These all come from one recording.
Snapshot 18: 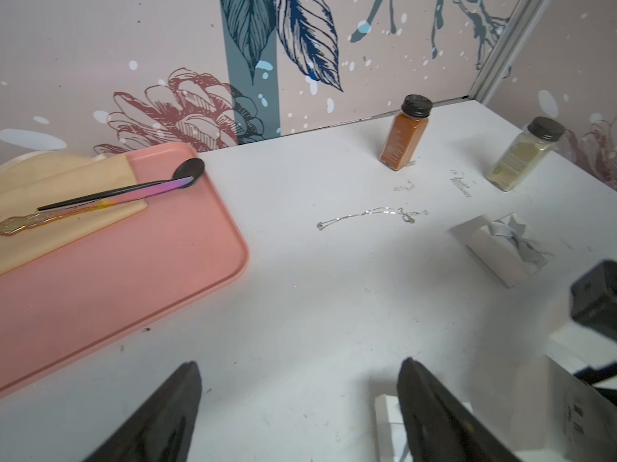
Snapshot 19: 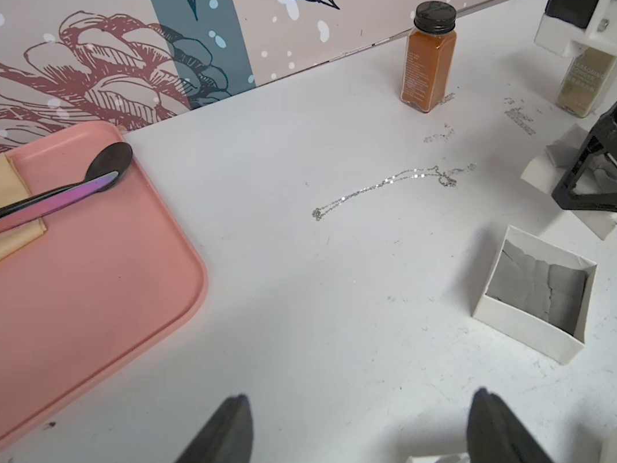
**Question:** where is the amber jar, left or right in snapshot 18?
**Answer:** Right.

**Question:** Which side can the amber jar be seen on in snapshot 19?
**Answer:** Right.

